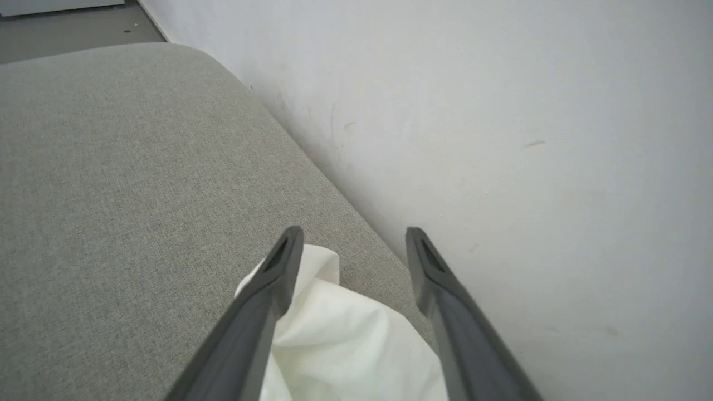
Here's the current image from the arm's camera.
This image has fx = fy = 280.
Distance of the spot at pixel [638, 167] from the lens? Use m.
0.161 meters
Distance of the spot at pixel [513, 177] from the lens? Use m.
0.224 meters
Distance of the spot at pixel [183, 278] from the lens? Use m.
0.204 meters
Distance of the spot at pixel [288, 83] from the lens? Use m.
0.428 meters
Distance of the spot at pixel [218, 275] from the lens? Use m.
0.213 meters
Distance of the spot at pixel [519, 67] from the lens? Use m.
0.189 meters
